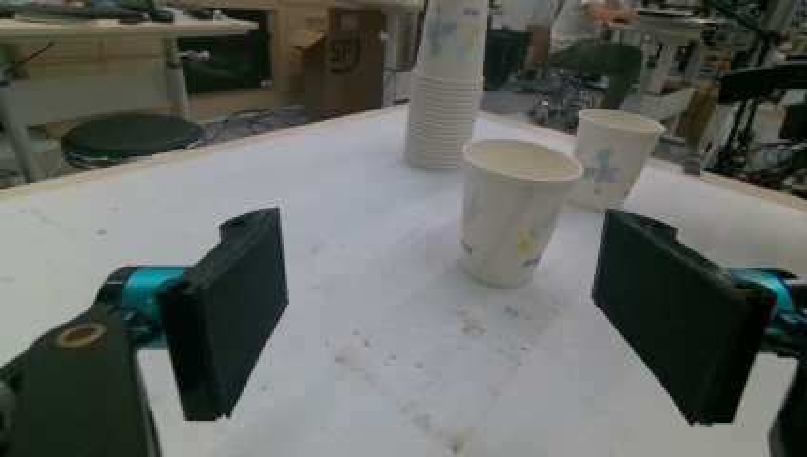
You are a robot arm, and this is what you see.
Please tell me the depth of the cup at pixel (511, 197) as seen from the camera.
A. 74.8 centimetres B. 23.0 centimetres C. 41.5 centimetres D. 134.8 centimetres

B

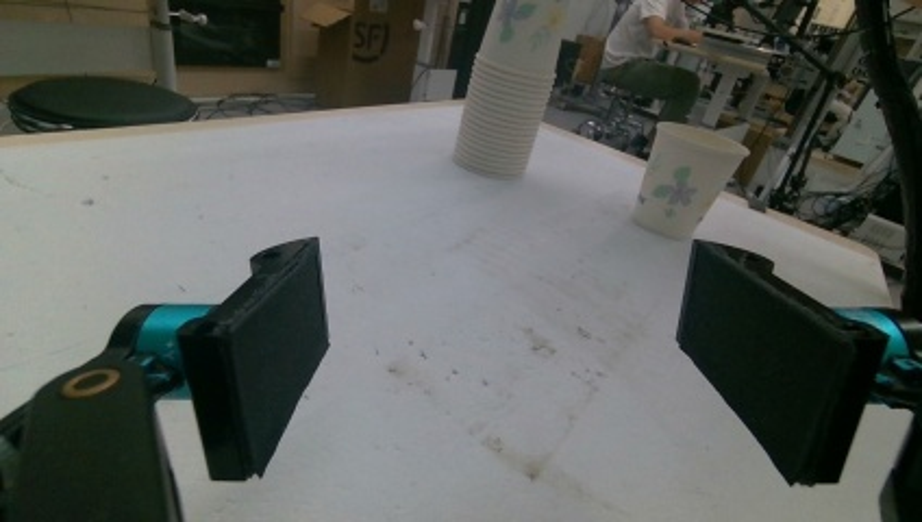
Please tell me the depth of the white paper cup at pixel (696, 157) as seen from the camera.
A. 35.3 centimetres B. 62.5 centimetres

A

